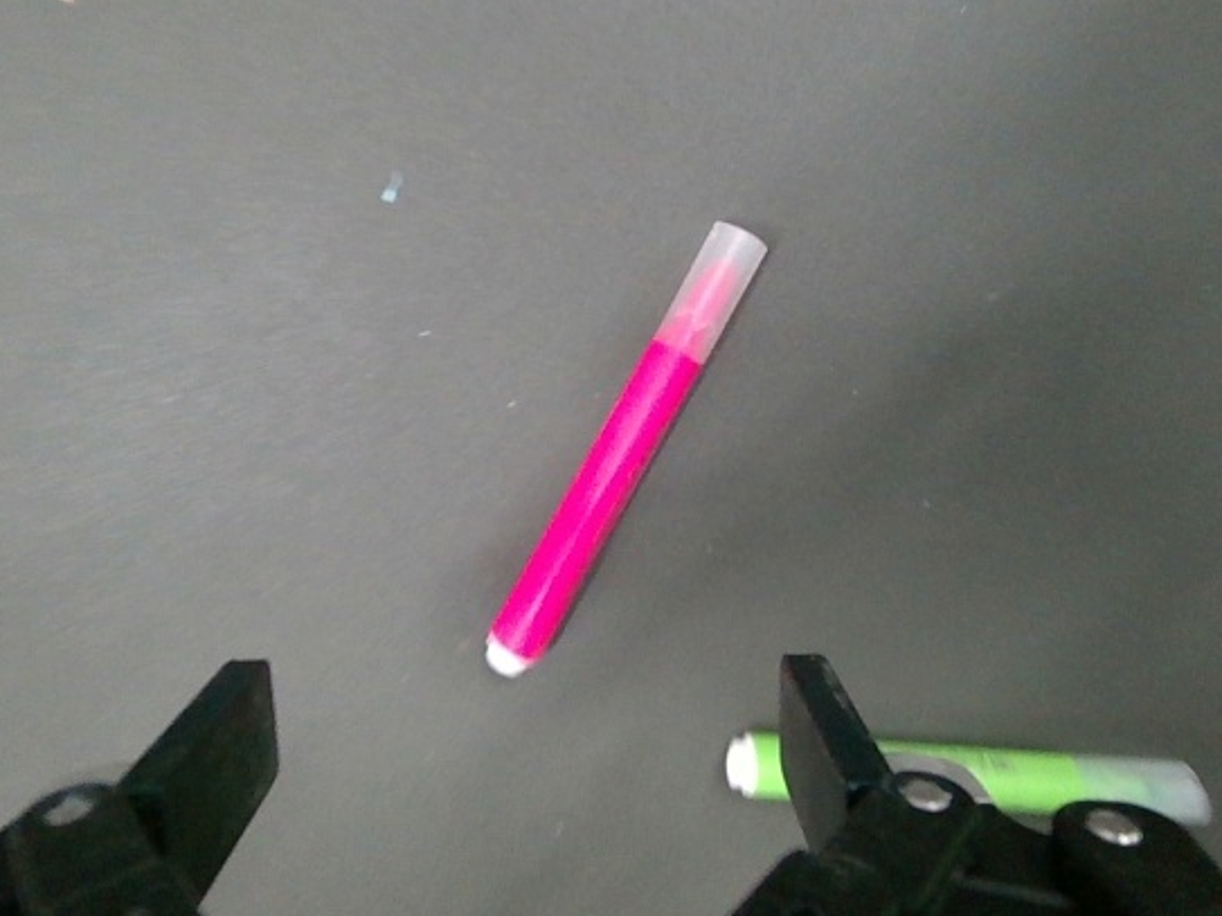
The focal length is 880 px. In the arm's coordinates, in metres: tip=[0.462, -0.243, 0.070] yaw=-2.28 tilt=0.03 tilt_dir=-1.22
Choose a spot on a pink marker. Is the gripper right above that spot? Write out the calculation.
Pink marker: pixel (624, 455)
Spot straight below the gripper: (543, 601)
Gap right in the image ≈ 0.023 m
Gap up in the image ≈ 0.039 m
Image right, in the arm's axes = (cos(yaw), sin(yaw)) = (cos(-2.28), sin(-2.28)) = (-0.651, -0.759)
Image up, in the arm's axes = (-sin(yaw), cos(yaw)) = (0.759, -0.651)
Move = gap right × image right + gap up × image up = 0.023 × (-0.651, -0.759) + 0.039 × (0.759, -0.651) = (0.015, -0.043) m
Target = tip + move = (0.462, -0.243) + (0.015, -0.043) = (0.477, -0.286) m
Distance to move = √(0.015² + (-0.043)²) = 0.046 m
Lined up (within 0.02 m)? 0.046 ≥ 0.02, so no
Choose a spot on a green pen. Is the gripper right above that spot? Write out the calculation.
Green pen: pixel (984, 768)
Spot straight below the gripper: (543, 601)
Gap right in the image ≈ 0.123 m
Gap up in the image ≈ -0.055 m
Image right, in the arm's axes = (cos(yaw), sin(yaw)) = (cos(-2.28), sin(-2.28)) = (-0.651, -0.759)
Image up, in the arm's axes = (-sin(yaw), cos(yaw)) = (0.759, -0.651)
Move = gap right × image right + gap up × image up = 0.123 × (-0.651, -0.759) + (-0.055) × (0.759, -0.651) = (-0.122, -0.058) m
Target = tip + move = (0.462, -0.243) + (-0.122, -0.058) = (0.340, -0.301) m
Distance to move = √((-0.122)² + (-0.058)²) = 0.135 m
Lined up (within 0.02 m)? 0.135 ≥ 0.02, so no
